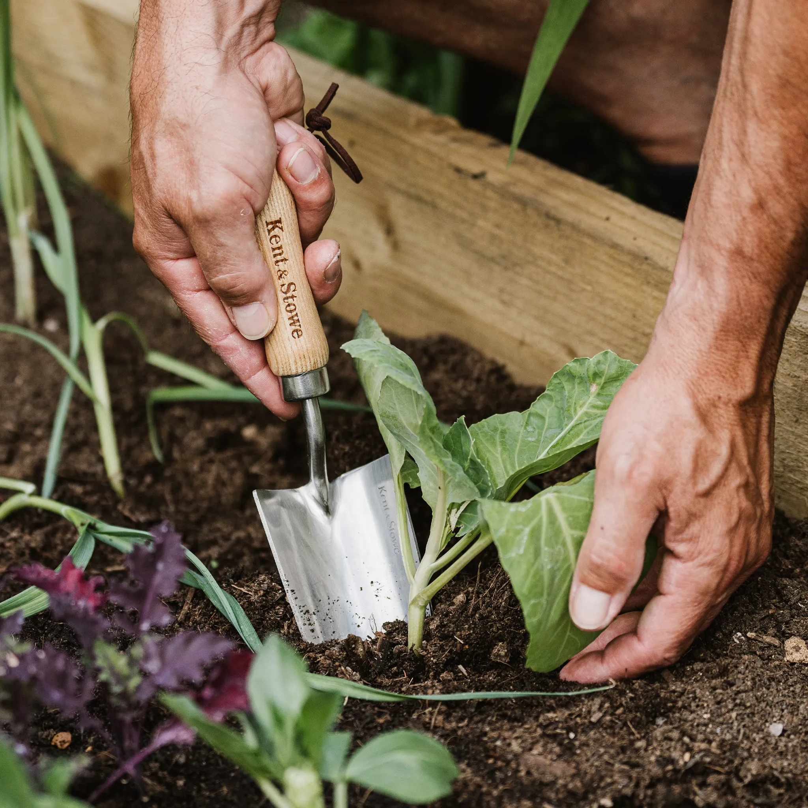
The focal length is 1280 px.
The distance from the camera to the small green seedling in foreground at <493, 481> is 640 mm.
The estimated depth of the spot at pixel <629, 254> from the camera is 745 mm.
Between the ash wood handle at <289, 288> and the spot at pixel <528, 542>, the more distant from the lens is the ash wood handle at <289, 288>.
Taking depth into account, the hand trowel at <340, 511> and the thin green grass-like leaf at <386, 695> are 149 mm apart.
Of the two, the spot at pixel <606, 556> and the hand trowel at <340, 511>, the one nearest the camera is the spot at pixel <606, 556>.
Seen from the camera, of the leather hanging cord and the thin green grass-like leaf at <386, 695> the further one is the leather hanging cord.
